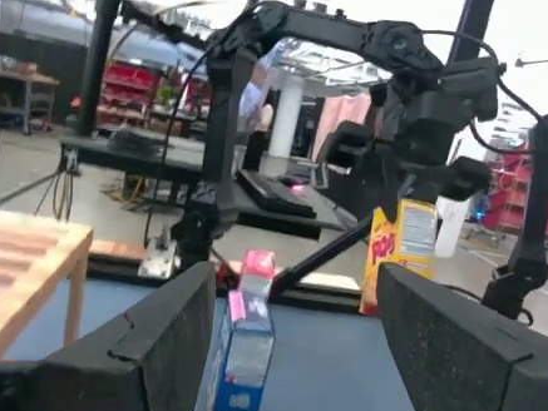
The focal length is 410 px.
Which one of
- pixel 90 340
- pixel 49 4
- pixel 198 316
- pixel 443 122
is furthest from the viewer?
pixel 49 4

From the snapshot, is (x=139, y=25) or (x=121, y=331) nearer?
(x=121, y=331)

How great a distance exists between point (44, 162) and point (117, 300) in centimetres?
483.1

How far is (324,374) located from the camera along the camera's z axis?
0.524 metres

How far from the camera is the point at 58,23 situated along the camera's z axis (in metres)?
4.707

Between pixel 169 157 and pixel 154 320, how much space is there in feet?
3.434

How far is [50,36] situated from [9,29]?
42.5 centimetres

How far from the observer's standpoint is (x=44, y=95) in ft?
16.383

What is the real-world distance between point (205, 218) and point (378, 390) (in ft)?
1.129

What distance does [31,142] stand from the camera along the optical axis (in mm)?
5185

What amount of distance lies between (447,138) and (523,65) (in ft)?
15.376

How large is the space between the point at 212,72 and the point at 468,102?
353 mm

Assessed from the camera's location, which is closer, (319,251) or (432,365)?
(432,365)

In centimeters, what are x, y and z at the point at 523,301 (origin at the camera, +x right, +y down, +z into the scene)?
(47.7, 18.4, 78.7)

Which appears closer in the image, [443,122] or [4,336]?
[4,336]

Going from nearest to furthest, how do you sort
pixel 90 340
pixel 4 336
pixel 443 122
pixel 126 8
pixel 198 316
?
1. pixel 90 340
2. pixel 198 316
3. pixel 4 336
4. pixel 443 122
5. pixel 126 8

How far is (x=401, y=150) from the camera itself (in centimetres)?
46.7

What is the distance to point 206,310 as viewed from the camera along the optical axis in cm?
9.2

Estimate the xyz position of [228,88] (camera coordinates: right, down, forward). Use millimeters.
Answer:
(-68, -175, 607)

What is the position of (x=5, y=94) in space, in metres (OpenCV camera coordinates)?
(-3.296, -1.362, 4.846)

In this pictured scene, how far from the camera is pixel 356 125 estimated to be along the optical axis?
46.8 cm

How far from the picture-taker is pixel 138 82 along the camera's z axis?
4323 millimetres

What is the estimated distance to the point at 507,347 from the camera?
0.207ft
